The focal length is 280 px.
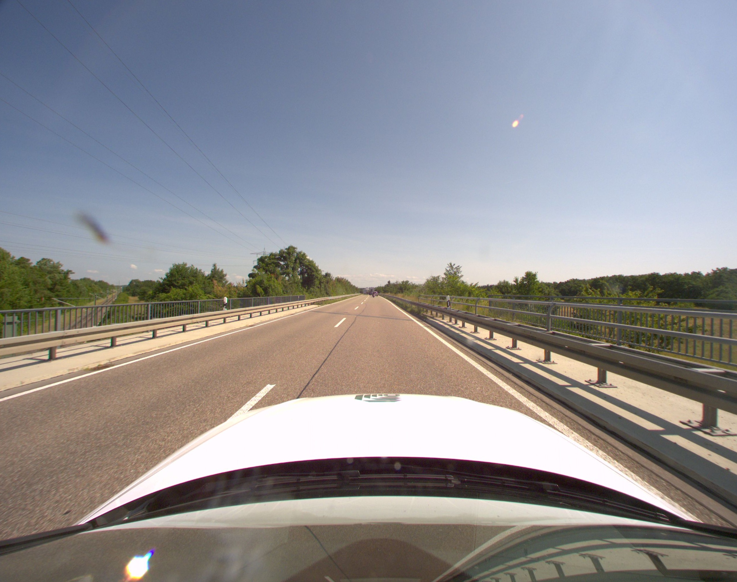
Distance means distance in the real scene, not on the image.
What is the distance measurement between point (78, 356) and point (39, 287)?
96.2 metres

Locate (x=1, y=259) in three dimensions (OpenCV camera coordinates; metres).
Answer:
(-70.90, -5.63, 52.51)

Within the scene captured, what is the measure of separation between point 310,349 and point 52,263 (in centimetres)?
11383

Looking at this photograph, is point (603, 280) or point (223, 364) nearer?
point (223, 364)

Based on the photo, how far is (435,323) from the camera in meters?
12.2

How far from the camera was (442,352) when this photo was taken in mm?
6810

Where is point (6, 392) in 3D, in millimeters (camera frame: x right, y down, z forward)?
(-5862, 1623, 4399)

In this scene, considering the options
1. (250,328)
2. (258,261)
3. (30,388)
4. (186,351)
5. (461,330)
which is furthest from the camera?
(258,261)

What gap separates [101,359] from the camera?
6.20 m

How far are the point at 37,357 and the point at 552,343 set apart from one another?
10.6m

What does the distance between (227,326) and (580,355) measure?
40.5ft

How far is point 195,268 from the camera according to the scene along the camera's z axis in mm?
67274

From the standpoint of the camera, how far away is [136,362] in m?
6.15

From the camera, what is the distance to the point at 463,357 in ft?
20.5

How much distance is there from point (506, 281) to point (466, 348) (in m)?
67.8

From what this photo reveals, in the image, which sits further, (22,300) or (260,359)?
(22,300)

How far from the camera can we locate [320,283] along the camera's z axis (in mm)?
54595

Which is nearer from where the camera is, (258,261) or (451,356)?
(451,356)

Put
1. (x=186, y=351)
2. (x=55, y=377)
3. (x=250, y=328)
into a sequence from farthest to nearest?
(x=250, y=328)
(x=186, y=351)
(x=55, y=377)

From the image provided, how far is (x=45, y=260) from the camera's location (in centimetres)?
7836

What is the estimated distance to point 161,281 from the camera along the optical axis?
62877 millimetres

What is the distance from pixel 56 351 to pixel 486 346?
10525 millimetres

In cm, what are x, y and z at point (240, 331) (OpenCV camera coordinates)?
(-538, 168, 1111)
